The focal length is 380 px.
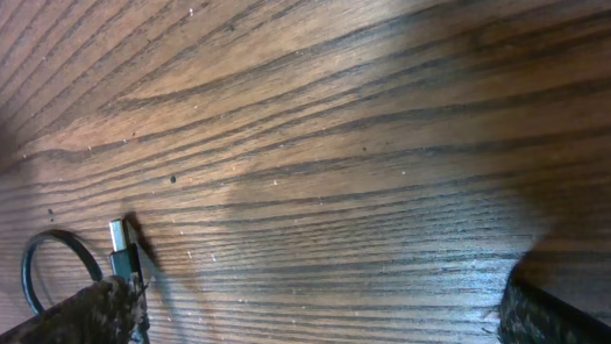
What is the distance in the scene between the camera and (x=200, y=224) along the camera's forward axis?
0.144 meters

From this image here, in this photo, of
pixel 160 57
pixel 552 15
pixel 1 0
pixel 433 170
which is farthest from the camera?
pixel 1 0

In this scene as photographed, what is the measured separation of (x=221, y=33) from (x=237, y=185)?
0.048m

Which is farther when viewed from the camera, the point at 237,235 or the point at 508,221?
the point at 237,235

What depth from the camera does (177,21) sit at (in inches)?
4.50

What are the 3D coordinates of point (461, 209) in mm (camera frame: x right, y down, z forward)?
(39, 9, 93)

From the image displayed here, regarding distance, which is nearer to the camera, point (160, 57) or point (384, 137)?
point (384, 137)

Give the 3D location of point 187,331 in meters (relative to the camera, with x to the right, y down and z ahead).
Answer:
(-0.054, 0.073, 0.177)

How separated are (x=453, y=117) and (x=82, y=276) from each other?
207 millimetres

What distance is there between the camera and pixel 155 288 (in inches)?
6.96

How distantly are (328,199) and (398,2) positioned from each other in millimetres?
56

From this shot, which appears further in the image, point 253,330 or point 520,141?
point 253,330

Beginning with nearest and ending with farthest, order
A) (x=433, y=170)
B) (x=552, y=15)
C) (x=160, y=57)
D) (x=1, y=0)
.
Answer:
(x=552, y=15) < (x=433, y=170) < (x=160, y=57) < (x=1, y=0)

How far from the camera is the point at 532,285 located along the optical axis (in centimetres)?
8.7

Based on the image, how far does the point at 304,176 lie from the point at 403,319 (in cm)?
5.3

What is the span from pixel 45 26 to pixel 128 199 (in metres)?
0.073

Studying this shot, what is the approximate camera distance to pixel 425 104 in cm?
8.8

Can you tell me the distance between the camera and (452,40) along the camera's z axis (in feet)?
0.263

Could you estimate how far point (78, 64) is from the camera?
144mm

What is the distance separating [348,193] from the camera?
4.24 inches

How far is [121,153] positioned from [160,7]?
0.063m

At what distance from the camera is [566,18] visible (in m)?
0.069

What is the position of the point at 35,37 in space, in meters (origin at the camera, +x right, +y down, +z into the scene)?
(-0.106, -0.053, 0.151)
